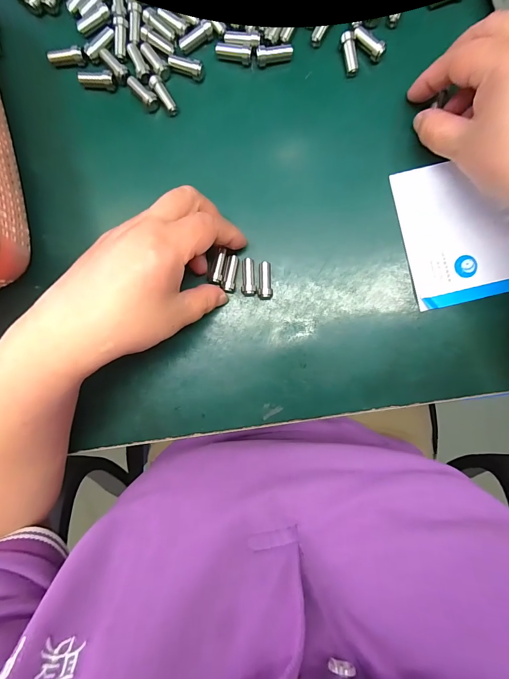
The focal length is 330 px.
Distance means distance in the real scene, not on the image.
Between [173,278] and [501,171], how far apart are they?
20.2cm

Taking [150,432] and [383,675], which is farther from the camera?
[150,432]

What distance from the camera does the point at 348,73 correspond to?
248 millimetres

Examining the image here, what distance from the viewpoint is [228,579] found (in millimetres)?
174

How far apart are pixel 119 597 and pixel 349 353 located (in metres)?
0.201

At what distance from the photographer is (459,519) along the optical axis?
185 mm

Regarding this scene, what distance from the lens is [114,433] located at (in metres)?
0.255

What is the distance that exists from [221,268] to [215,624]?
0.684 ft

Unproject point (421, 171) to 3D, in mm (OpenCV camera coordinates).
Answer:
(124, -125, 248)

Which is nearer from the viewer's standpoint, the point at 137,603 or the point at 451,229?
the point at 137,603

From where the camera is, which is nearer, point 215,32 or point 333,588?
point 333,588

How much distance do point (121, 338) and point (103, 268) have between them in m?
0.038

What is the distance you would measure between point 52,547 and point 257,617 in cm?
14.5

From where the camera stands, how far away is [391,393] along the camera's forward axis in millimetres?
254

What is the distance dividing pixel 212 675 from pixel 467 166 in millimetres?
307

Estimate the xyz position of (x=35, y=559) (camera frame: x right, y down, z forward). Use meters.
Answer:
(-0.135, 0.135, 0.206)

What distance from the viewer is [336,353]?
9.96 inches

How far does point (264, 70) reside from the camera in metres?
0.252

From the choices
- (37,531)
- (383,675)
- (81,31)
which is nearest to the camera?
(383,675)

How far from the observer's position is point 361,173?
0.822ft

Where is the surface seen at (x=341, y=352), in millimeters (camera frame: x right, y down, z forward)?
(66, 10, 253)

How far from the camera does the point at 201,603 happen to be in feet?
0.541

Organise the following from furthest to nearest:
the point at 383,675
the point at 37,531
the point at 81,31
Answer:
the point at 81,31, the point at 37,531, the point at 383,675
